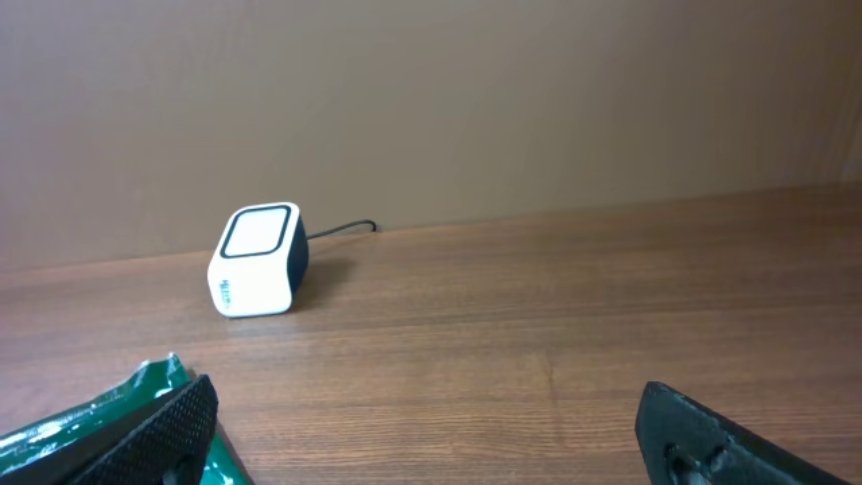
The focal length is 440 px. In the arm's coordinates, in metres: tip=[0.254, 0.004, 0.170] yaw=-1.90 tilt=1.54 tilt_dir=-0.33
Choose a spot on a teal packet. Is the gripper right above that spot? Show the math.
Teal packet: pixel (51, 433)
Going straight down, the gripper lands: below the picture
Gap right in the picture ≈ -0.314 m
Gap up in the picture ≈ 0.164 m
Picture right, in the arm's axes = (cos(yaw), sin(yaw)) = (cos(-1.90), sin(-1.90)) = (-0.323, -0.946)
Picture up, in the arm's axes = (-sin(yaw), cos(yaw)) = (0.946, -0.323)
Move = gap right * picture right + gap up * picture up = -0.314 * (-0.323, -0.946) + 0.164 * (0.946, -0.323) = (0.257, 0.244) m
New position = tip + move = (0.254, 0.004) + (0.257, 0.244) = (0.511, 0.248) m
Distance to move = sqrt(0.257^2 + 0.244^2) = 0.354 m
Lined up (within 0.02 m)? 0.354 >= 0.02, so no
